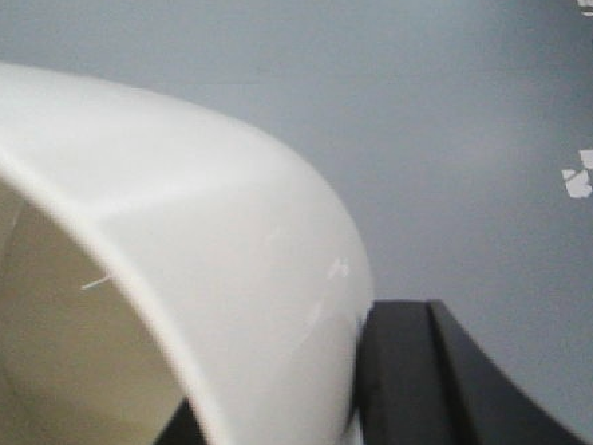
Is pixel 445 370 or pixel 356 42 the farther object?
pixel 356 42

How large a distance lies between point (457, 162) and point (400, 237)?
0.215 metres

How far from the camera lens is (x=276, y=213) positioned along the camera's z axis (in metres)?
0.118

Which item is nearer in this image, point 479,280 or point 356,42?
point 479,280

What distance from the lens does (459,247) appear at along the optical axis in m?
1.254

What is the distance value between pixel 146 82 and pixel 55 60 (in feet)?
0.791

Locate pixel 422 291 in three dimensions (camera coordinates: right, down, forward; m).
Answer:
(0.231, 0.126, 1.219)

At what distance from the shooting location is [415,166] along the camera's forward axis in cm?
135.9

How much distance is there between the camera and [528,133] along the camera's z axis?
1.374m

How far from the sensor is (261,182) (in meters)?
0.121

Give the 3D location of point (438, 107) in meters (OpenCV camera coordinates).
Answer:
(0.313, -0.252, 1.432)

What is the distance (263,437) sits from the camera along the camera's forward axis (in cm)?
8.7

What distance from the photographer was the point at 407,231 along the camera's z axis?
4.209 feet

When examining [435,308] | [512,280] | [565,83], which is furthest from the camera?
[565,83]

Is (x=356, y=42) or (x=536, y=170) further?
(x=356, y=42)

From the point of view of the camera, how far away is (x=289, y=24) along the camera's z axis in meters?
1.620

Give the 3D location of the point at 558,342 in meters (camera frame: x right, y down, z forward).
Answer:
(0.451, 0.206, 1.142)

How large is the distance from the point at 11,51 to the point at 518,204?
4.153 ft

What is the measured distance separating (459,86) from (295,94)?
0.374 metres

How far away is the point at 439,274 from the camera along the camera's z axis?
1.231 m

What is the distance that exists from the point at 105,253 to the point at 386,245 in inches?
47.66

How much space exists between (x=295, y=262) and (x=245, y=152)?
0.086ft

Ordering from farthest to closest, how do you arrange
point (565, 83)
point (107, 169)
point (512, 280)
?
point (565, 83) → point (512, 280) → point (107, 169)
